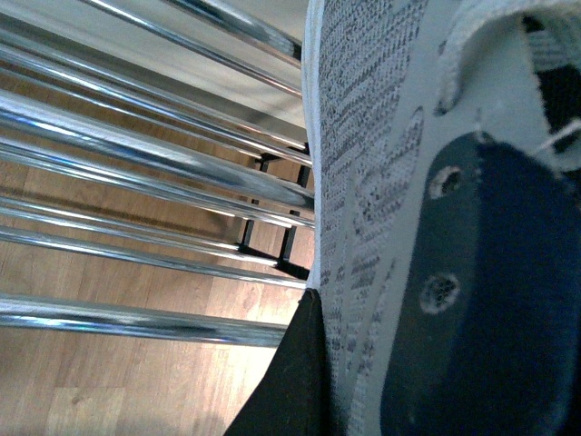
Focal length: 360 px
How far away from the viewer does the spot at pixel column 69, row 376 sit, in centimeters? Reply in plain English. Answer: The range from the camera to the spot at pixel column 69, row 376 is 53.2 centimeters.
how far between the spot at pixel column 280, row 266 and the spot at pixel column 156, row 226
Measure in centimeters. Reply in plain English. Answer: The distance separating the spot at pixel column 280, row 266 and the spot at pixel column 156, row 226 is roughly 22.6 centimeters.
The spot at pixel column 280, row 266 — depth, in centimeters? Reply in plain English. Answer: The camera is separated from the spot at pixel column 280, row 266 by 47.9 centimeters.
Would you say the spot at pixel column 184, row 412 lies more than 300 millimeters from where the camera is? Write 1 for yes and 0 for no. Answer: 1
